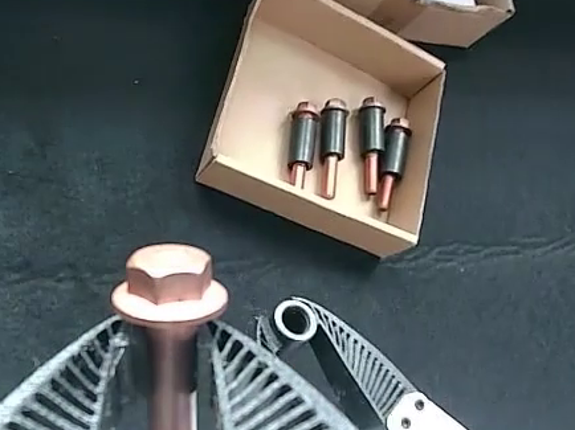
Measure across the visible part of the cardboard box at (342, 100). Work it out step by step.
Actual span ≈ 15.8 cm
Endpoints: (294, 220), (374, 24)
Span in pixels = √((374 - 294)² + (220 - 24)²) = 212 px
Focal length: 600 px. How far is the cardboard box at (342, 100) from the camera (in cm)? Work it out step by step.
Distance = focal length × actual span / span in pixels = 600 × 15.8 / 212 = 44.7 cm
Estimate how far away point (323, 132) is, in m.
0.444
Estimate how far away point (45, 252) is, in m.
0.349
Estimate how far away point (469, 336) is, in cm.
45.0
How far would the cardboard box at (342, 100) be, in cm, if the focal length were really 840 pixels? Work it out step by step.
Distance = focal length × actual span / span in pixels = 840 × 15.8 / 212 = 62.6 cm
